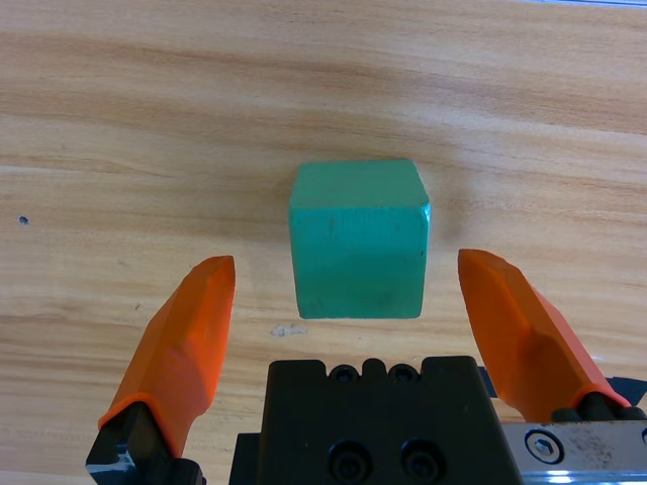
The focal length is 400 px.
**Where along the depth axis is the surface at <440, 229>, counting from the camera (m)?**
0.158

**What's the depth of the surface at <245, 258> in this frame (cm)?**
16.9

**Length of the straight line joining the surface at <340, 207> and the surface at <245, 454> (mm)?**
65

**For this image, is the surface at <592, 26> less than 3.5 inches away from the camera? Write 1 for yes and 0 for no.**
0

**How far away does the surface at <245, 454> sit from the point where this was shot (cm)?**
7.2

